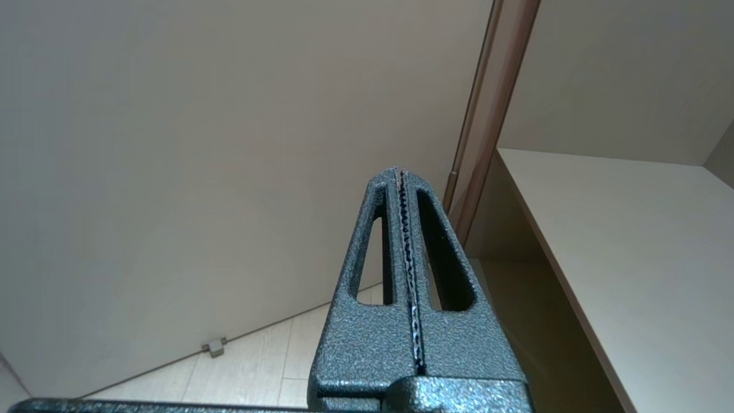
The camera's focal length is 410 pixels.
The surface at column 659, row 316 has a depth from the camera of 52.0cm.
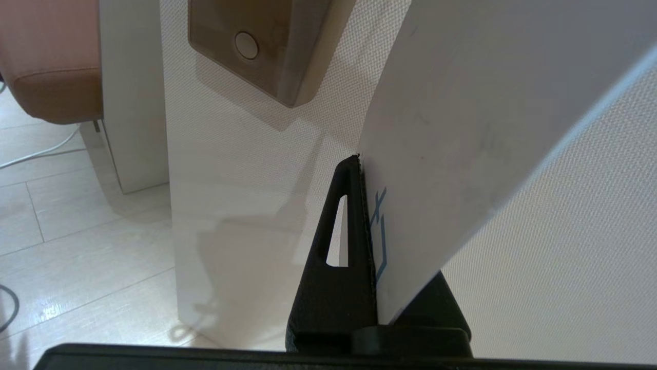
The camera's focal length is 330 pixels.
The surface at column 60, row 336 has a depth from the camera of 76.4cm.
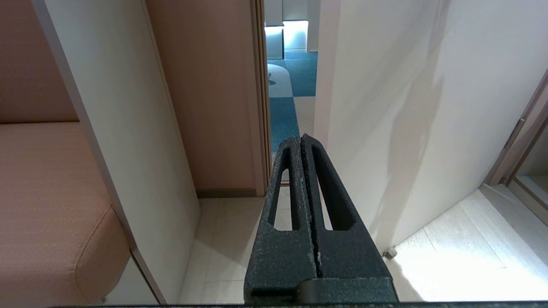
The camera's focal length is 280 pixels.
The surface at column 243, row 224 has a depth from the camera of 109.9cm.
